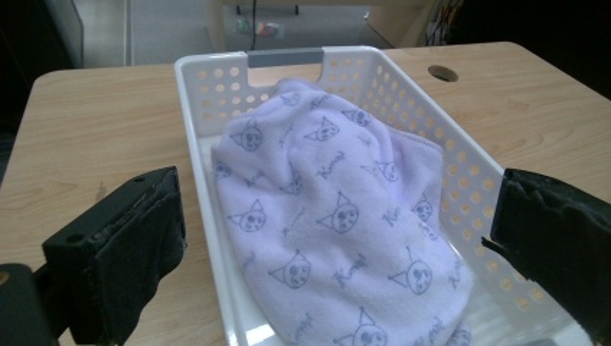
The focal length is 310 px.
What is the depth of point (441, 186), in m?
0.279
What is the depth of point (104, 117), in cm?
33.3
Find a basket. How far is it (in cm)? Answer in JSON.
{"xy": [516, 316], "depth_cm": 22.9}
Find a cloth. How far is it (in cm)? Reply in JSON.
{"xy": [358, 274], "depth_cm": 20.0}
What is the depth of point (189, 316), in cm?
21.3
